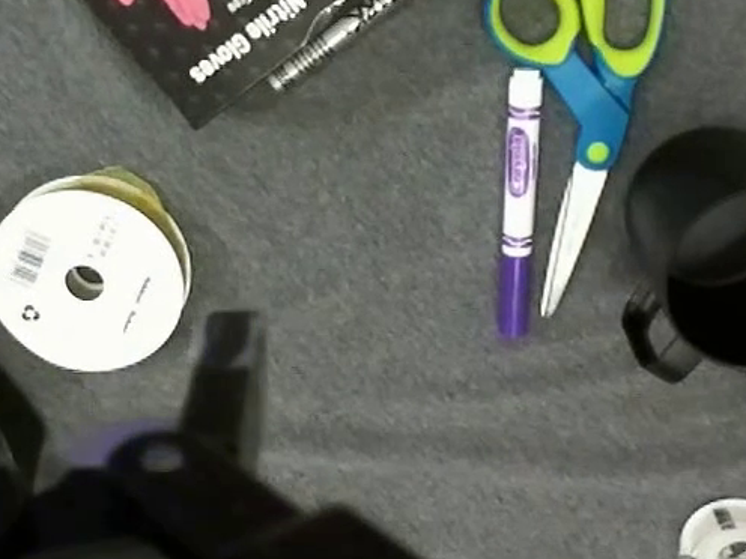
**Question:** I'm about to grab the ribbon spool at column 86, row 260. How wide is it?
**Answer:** 0.106 m.

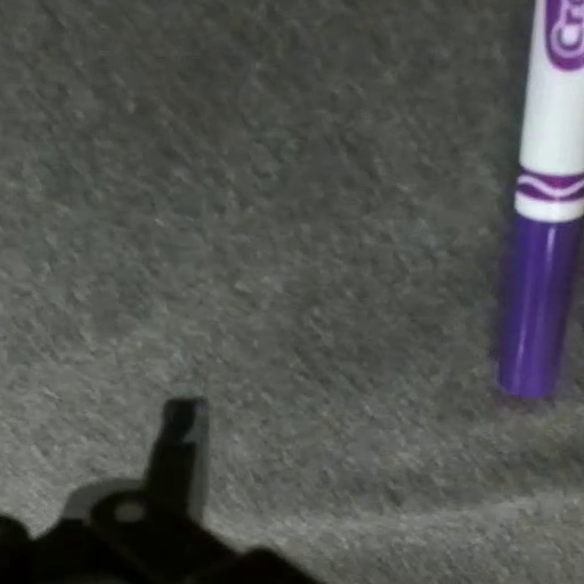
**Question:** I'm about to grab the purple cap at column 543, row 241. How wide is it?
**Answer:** 0.014 m.

